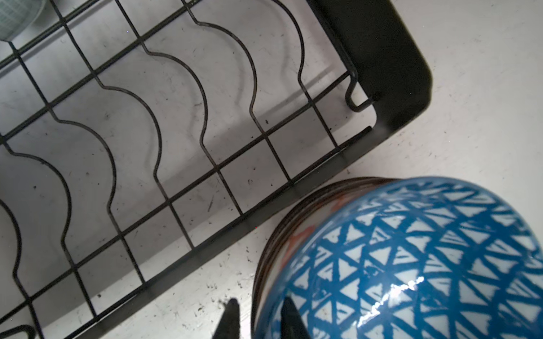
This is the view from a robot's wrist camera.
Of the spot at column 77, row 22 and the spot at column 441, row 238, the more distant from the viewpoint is the spot at column 77, row 22.
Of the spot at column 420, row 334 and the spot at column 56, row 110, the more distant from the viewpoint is the spot at column 56, row 110.
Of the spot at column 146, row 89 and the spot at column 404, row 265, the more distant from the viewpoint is the spot at column 146, row 89.
